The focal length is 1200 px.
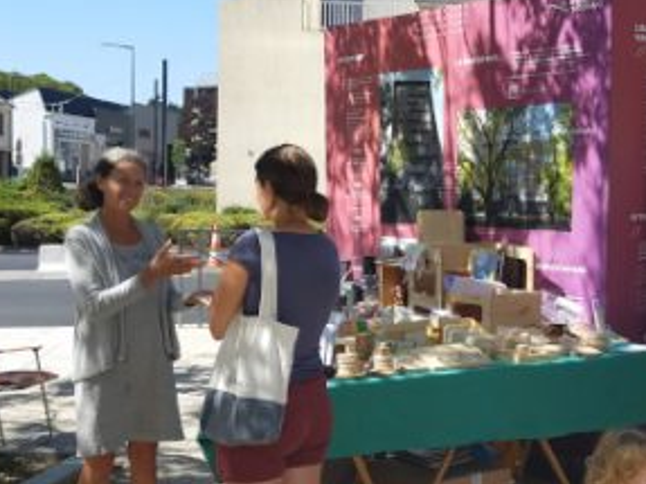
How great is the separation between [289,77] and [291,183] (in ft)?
88.6

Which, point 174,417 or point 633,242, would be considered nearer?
point 174,417

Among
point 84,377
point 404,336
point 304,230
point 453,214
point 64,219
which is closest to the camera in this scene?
point 304,230

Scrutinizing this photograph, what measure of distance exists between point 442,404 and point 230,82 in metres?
26.1

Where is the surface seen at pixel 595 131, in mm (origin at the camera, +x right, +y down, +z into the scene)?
(1462, -594, 6386)

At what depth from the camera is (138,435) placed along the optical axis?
496cm

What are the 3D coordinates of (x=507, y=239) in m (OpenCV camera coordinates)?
(1.10, -0.02, 7.07)

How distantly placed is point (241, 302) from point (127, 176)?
1.22 m

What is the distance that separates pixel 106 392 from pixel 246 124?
26196 mm

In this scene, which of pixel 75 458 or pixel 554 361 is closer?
pixel 554 361

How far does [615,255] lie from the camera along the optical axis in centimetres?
642

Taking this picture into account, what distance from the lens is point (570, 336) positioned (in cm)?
594

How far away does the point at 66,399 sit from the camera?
9.98m

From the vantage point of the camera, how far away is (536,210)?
6.88 meters

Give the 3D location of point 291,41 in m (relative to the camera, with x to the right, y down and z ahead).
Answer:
(-0.75, -4.98, 30.48)

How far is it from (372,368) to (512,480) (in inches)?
53.6

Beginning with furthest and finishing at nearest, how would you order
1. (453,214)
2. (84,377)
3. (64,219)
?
1. (64,219)
2. (453,214)
3. (84,377)

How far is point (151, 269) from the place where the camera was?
456 cm

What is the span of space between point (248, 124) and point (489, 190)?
78.5 ft

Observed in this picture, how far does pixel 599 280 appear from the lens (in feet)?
21.1

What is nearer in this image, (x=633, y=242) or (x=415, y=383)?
(x=415, y=383)

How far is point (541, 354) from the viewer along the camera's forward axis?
5.55 m

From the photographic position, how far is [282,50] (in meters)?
30.6
